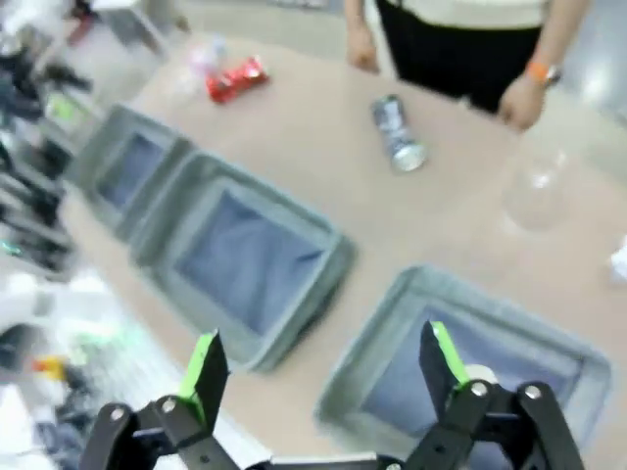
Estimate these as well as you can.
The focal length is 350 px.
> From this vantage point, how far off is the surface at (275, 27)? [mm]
~2097 mm
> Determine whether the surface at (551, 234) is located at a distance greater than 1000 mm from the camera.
nope
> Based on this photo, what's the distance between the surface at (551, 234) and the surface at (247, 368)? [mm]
~429 mm
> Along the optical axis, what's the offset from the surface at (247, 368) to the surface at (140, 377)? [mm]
~302 mm
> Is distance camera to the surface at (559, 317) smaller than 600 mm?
yep
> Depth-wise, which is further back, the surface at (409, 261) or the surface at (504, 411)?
the surface at (409, 261)
